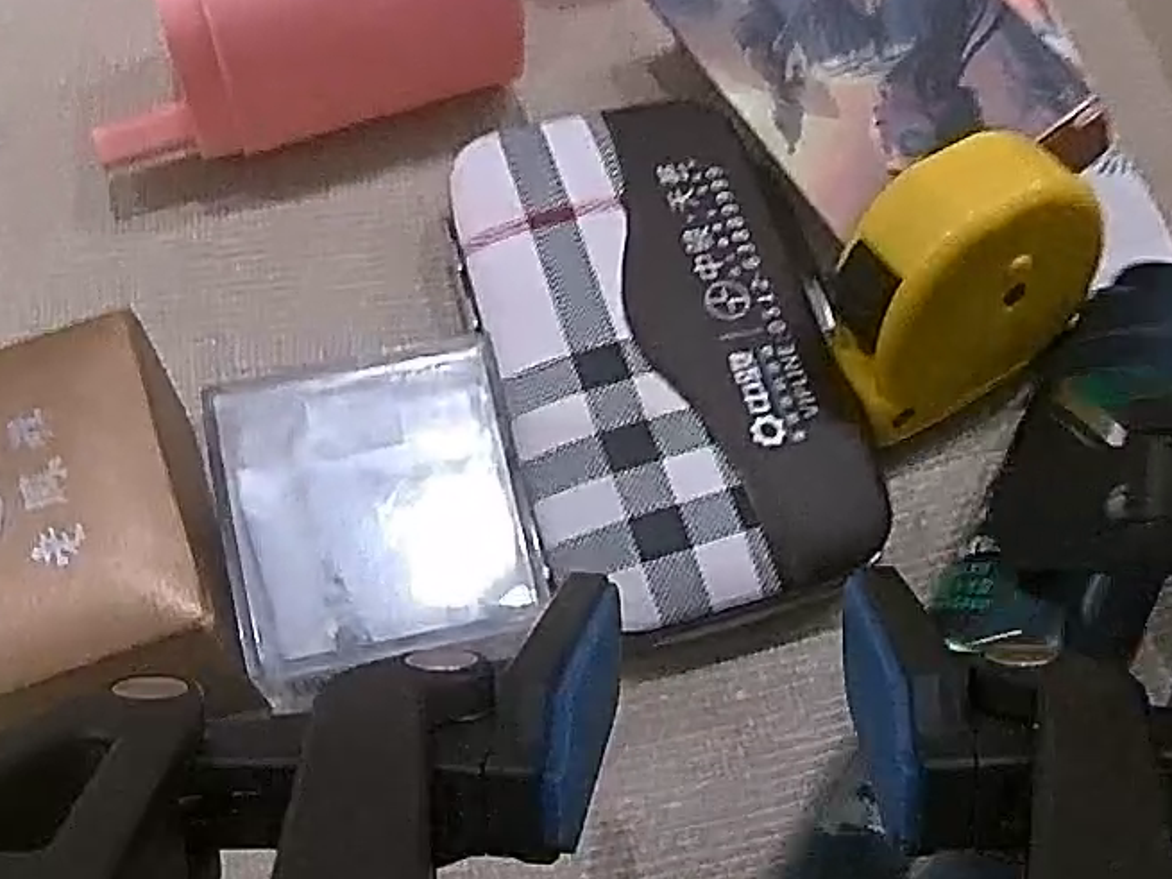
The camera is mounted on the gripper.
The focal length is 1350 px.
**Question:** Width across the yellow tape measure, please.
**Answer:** 2.0 inches.

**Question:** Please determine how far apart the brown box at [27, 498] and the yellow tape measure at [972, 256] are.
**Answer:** 5.9 inches.

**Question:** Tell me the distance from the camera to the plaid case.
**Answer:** 8.3 inches.

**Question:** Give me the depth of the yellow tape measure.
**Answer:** 8.3 inches.

